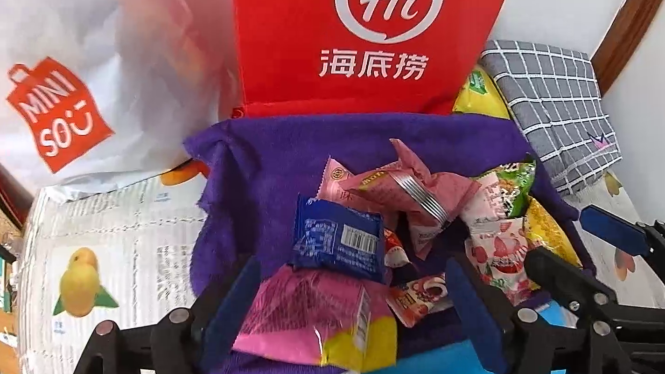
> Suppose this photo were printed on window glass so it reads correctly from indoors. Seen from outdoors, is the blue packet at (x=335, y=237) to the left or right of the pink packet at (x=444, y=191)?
right
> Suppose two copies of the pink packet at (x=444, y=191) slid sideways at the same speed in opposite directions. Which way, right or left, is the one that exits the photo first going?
right
